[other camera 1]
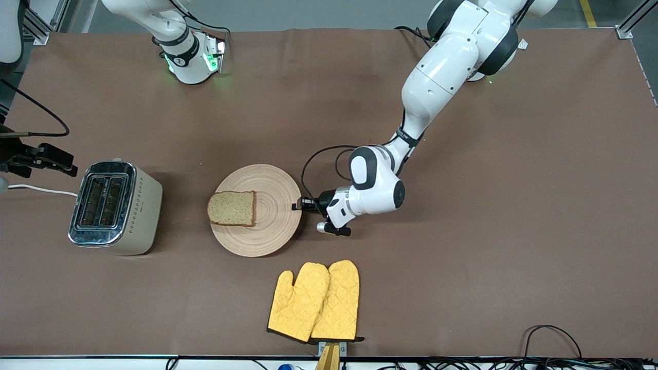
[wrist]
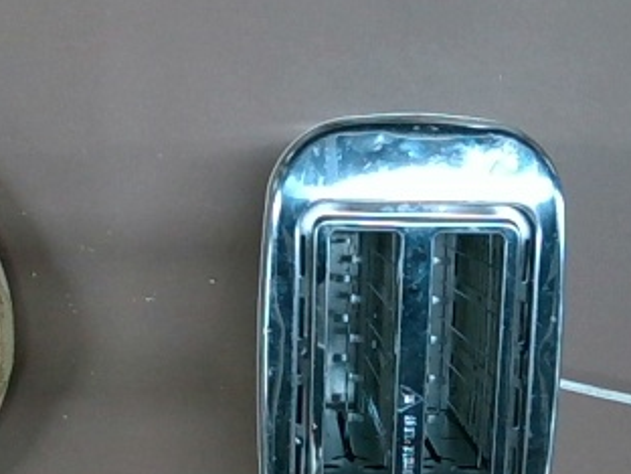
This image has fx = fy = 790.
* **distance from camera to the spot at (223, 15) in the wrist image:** 55.6 centimetres
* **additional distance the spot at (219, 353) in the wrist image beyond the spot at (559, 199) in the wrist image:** 17.8 centimetres
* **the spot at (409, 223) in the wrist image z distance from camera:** 39.1 centimetres
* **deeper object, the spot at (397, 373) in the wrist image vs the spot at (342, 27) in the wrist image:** The spot at (342, 27) in the wrist image
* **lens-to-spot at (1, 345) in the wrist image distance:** 52.4 centimetres
